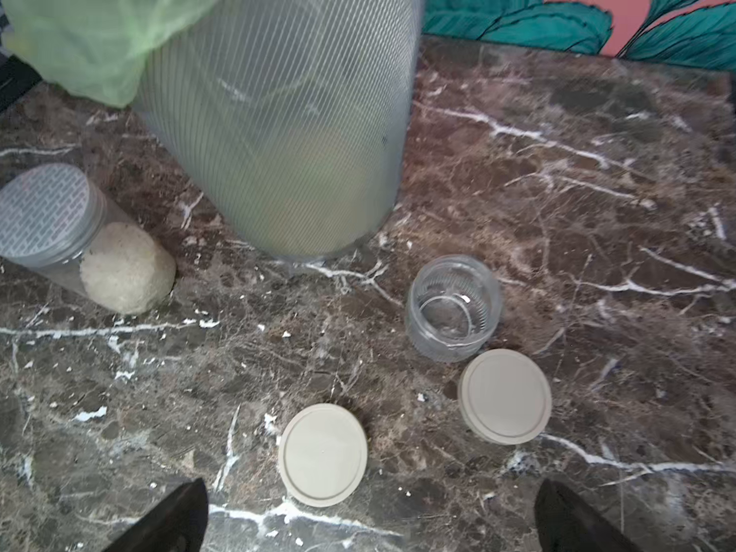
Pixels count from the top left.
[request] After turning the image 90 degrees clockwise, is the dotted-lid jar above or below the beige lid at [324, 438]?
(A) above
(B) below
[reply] (A)
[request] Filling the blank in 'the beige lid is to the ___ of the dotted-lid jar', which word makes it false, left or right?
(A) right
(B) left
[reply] (B)
